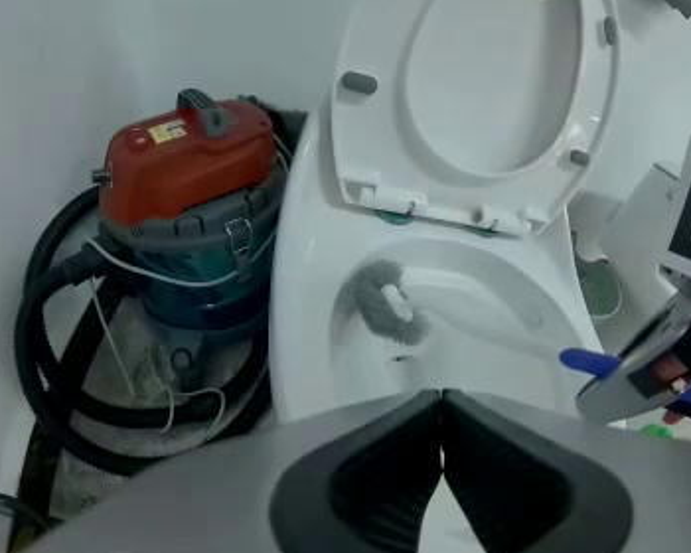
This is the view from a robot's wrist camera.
Can the camera see the bowl right now? (yes/no) Yes.
Along the viewing direction, how far away is the surface at <204, 99> in centimeters? Reply in plain English. The estimated depth of the surface at <204, 99> from the camera is 42.0 centimeters.
Please tell me the depth of the surface at <180, 234> as seen from the camera. I need it in centimeters. Reply in plain English. The distance between the lens and the surface at <180, 234> is 42.4 centimeters.
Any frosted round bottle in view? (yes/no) No.
